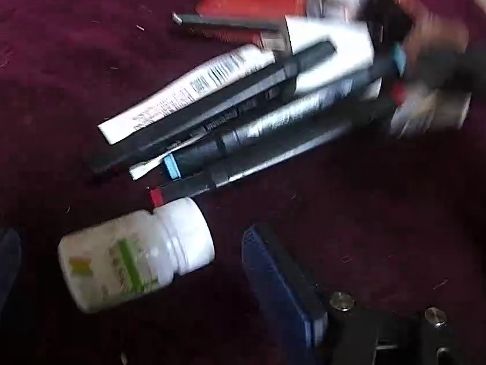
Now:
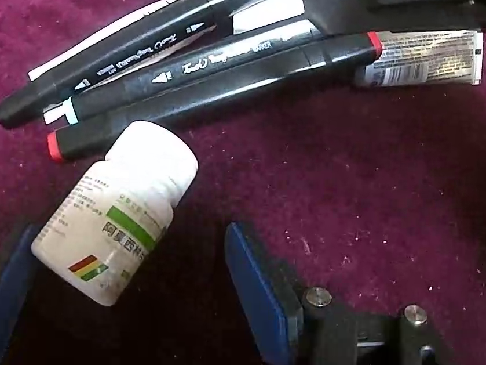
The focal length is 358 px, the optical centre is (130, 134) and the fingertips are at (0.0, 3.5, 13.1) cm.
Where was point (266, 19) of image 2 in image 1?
[320, 80]
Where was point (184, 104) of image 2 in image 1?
[269, 160]
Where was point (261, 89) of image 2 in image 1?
[322, 142]
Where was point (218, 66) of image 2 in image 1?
[292, 126]
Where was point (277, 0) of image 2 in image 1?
[330, 66]
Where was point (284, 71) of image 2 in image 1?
[337, 128]
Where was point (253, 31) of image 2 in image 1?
[311, 91]
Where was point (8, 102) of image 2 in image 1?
[98, 158]
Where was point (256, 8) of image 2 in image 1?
[314, 72]
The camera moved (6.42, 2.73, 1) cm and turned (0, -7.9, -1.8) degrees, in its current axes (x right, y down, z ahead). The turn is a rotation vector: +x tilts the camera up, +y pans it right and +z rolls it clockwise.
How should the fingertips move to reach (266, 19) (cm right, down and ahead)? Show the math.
In image 1: (320, 80)
Lens distortion: too large to triangulate
Depth by eye ≈ 14.3 cm
Right of the camera ≈ 6.0 cm
Down from the camera ≈ -5.0 cm
Offset = (right, down, depth) − fingertips = (6.0, -5.0, 14.3) − (0.0, 3.5, 13.1) = (6.0, -8.5, 1.2) cm
Between the fingers? no
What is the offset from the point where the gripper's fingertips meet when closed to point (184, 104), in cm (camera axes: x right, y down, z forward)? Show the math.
In image 1: (269, 160)
Lens distortion: small
Corrected for the turn = (269, 160) rotated by (0, 7.9, 1.8) degrees = (328, 167)
Parallax in x = 328 − 184 = 144 px
Pixels from centre = 328 − 130 = 198 px
Depth = (focal length × move right − pixels from centre × move ahead) ÷ parallax = (358 × 6.42 − 198 × 1) ÷ 144 = (2298.36 − 198) ÷ 144 = 2100.36 ÷ 144 = 14.6 cm
Right of the camera = (x − centre x) × depth ÷ focal length = (184 − 130) × 14.6 ÷ 358 = 2.2 cm
Down from the camera = (y − centre y) × depth ÷ focal length = (104 − 134) × 14.6 ÷ 358 = -1.2 cm
Offset = (right, down, depth) − fingertips = (2.2, -1.2, 14.6) − (0.0, 3.5, 13.1) = (2.2, -4.7, 1.5) cm
Between the fingers? no
